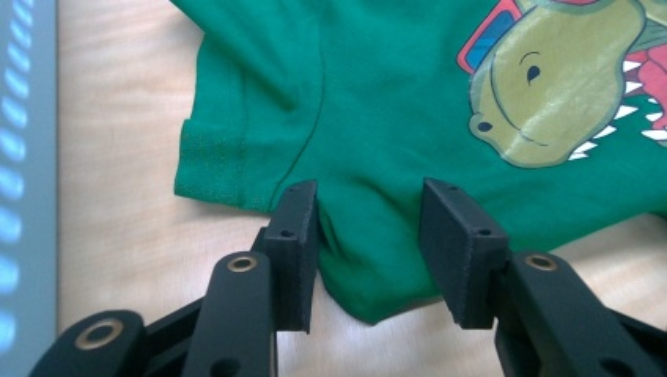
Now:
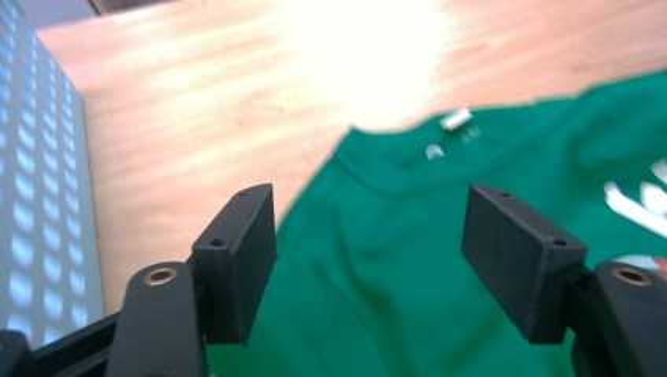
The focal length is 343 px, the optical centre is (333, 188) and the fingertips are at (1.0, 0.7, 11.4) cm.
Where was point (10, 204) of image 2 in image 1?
out of view
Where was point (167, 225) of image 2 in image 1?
[143, 102]
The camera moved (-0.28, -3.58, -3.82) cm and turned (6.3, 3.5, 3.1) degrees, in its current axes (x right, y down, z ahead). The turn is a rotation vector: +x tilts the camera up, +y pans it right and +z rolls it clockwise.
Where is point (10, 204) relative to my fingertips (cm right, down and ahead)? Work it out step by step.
Match in image 1: out of view, so can't triangulate
Depth ≈ 12.2 cm
Right of the camera = (x - centre x) × depth / focal length = (10 - 333) × 12.2 / 343 = -11.5 cm
Down from the camera = (y - centre y) × depth / focal length = (204 - 188) × 12.2 / 343 = 0.6 cm
Offset = (right, down, depth) - fingertips = (-11.5, 0.6, 12.2) - (1.0, 0.7, 11.4) = (-12.5, -0.1, 0.8) cm
If I closed now, would that point be between the fingertips? no
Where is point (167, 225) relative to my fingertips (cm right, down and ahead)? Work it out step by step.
Match in image 1: (143, 102)
Lens distortion: small
Corrected for the turn = (143, 102) rotated by (-6.3, -3.5, -3.1) degrees = (115, 150)
Disparity in y = 150 - 225 = -75 px
Pixels from centre = 150 - 188 = -38 px
Depth = (focal length × move down - pixels from centre × move ahead) / disparity = (343 × (-3.58) - (-38) × (-3.82)) / (-75) = (-1227.94 - 145.16) / (-75) = -1373.1 / (-75) = 18.3 cm
Right of the camera = (x - centre x) × depth / focal length = (167 - 333) × 18.3 / 343 = -8.9 cm
Down from the camera = (y - centre y) × depth / focal length = (225 - 188) × 18.3 / 343 = 2.0 cm
Offset = (right, down, depth) - fingertips = (-8.9, 2.0, 18.3) - (1.0, 0.7, 11.4) = (-9.9, 1.3, 6.9) cm
If I closed now, would that point be between the fingertips? no
